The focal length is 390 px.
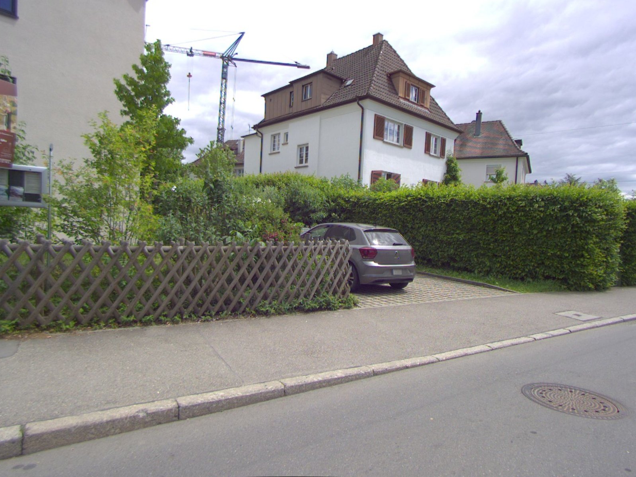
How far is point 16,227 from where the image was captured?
213 inches

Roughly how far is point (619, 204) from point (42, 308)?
45.3 feet

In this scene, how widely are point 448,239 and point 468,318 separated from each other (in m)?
6.23

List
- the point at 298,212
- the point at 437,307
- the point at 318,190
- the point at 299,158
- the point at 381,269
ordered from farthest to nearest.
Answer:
the point at 299,158 > the point at 318,190 > the point at 298,212 > the point at 381,269 > the point at 437,307

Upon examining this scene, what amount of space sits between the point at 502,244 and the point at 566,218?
1.64m

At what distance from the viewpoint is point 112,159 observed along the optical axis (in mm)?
5591

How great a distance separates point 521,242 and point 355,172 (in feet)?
36.8

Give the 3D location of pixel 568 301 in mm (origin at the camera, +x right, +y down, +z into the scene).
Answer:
(5536, 1339, 9011)

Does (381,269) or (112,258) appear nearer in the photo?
(112,258)

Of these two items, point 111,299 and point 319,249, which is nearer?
point 111,299

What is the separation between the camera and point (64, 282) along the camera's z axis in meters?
5.46

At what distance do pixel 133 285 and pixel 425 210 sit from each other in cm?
978

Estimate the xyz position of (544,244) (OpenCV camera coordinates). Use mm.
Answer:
(6194, 167, 11114)

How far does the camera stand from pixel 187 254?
18.7 ft

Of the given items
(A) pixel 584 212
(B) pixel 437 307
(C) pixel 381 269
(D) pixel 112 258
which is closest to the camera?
(D) pixel 112 258

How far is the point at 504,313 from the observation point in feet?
23.8

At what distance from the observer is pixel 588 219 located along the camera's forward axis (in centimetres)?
1082

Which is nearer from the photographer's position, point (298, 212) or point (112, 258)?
point (112, 258)

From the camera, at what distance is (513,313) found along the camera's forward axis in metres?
7.39

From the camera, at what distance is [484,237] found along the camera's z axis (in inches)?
466

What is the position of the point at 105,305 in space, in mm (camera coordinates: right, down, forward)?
(-2718, 821, 4835)

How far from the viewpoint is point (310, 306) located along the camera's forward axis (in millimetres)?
6416

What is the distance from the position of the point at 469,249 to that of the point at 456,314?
572 cm
